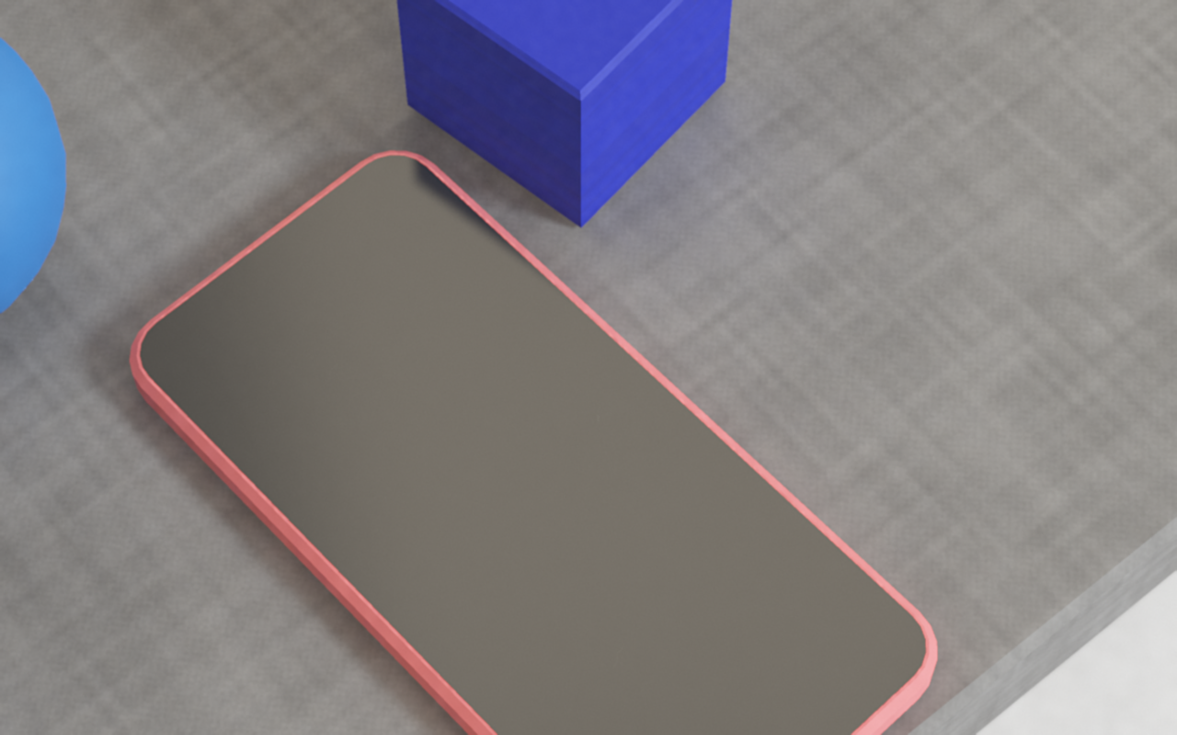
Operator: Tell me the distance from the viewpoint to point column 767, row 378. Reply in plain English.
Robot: Seen from the camera, point column 767, row 378 lies at a depth of 47.2 cm.
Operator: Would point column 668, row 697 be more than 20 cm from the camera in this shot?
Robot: yes
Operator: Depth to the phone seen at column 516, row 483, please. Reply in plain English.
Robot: The phone seen at column 516, row 483 appears at a camera distance of 45.2 cm.
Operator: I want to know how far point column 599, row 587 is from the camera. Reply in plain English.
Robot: The z-distance from the camera to point column 599, row 587 is 44.3 cm.
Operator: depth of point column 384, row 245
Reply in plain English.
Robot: The distance from the camera to point column 384, row 245 comes out to 47.6 cm.
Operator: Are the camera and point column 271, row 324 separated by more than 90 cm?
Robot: no
